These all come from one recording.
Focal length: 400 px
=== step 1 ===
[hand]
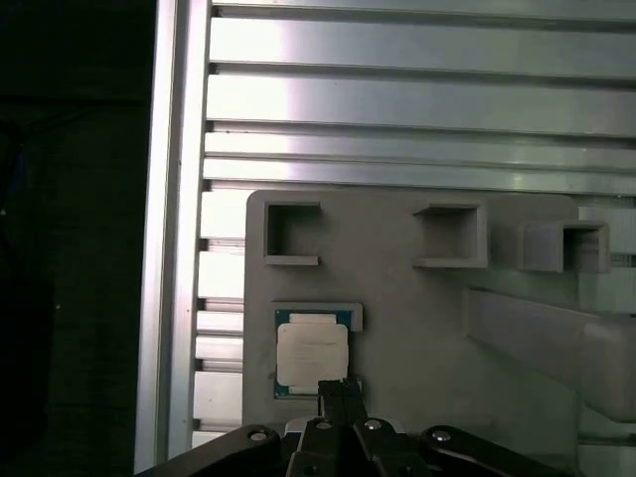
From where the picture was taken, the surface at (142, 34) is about 110.1 centimeters away.
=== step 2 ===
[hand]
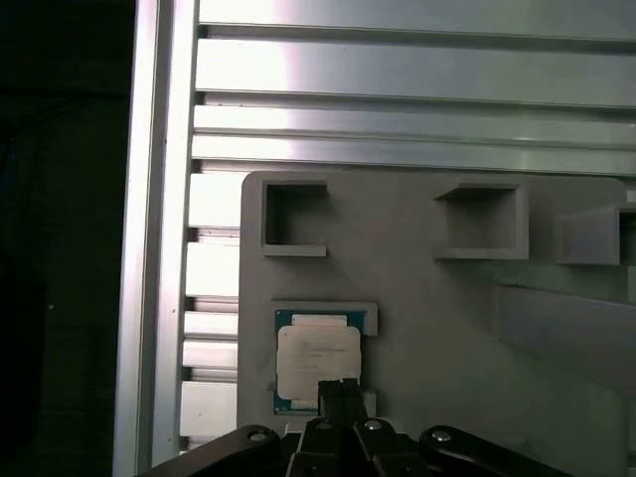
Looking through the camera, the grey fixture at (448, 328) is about 21.9 centimeters away.
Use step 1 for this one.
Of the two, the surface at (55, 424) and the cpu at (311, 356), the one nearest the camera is the cpu at (311, 356).
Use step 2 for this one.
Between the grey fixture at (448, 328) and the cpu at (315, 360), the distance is 7.7 centimeters.
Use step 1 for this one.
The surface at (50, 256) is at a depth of 110.2 centimeters.
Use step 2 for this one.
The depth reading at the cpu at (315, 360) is 20.4 centimeters.
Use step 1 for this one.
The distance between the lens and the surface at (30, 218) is 110.7 centimeters.
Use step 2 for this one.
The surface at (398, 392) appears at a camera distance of 21.8 centimeters.
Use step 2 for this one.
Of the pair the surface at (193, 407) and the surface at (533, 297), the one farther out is the surface at (193, 407).
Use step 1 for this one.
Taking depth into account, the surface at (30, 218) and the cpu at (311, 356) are 119.3 centimeters apart.
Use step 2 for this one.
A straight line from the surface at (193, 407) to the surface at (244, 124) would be 16.6 centimeters long.
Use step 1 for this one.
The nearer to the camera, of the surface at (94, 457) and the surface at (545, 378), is the surface at (545, 378).
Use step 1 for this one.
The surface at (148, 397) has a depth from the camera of 26.0 centimeters.
